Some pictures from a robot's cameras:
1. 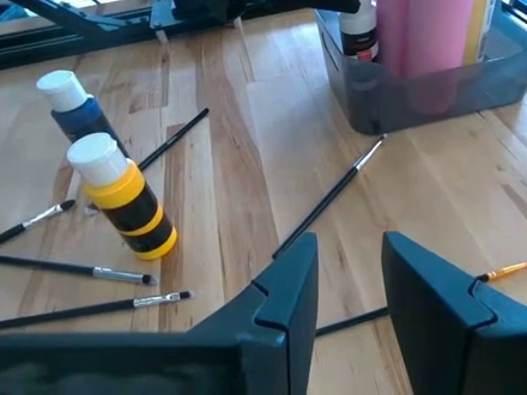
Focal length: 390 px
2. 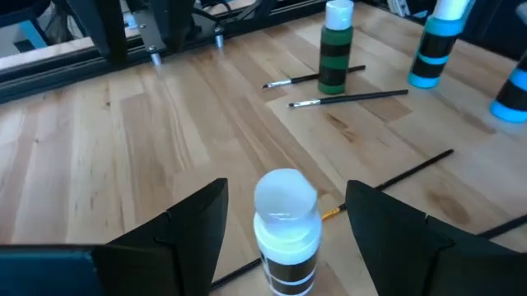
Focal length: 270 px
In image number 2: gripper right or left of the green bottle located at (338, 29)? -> left
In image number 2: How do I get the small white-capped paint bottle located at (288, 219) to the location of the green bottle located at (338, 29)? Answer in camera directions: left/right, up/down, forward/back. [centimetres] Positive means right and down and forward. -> 6.5, -15.1, 16.3
